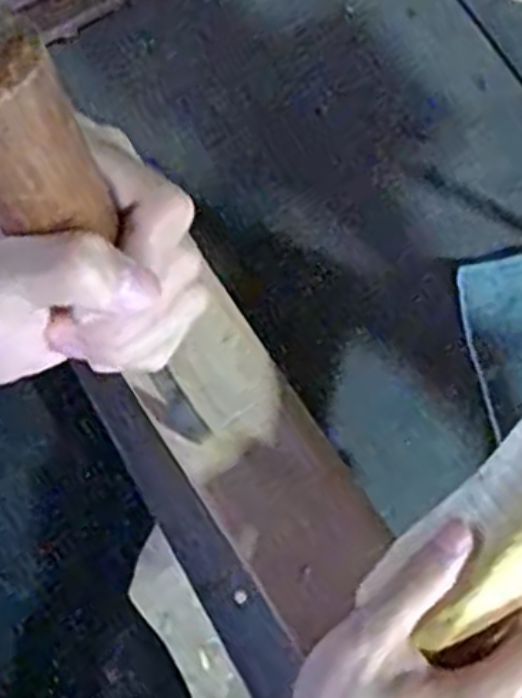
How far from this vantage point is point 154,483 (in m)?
0.55

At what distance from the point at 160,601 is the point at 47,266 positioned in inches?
40.26

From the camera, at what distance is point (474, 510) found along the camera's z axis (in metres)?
0.40

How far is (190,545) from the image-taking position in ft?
1.79

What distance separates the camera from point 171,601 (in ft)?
3.95

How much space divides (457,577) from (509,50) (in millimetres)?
348

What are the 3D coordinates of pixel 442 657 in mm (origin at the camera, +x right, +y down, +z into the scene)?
(77, 130, 395)

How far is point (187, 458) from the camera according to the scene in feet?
1.53

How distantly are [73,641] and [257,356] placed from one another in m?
0.19

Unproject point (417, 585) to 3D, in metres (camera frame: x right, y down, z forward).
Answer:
(0.065, 0.098, 0.386)

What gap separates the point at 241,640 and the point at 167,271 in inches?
12.13

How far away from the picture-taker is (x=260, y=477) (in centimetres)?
47.4

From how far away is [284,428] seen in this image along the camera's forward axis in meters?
0.49

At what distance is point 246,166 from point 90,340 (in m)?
0.28

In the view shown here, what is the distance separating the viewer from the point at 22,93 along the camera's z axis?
0.20 metres

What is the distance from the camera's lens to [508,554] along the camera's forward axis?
38.0cm

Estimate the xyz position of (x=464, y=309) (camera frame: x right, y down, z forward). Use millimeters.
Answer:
(115, -23, 519)

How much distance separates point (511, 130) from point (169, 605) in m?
0.84
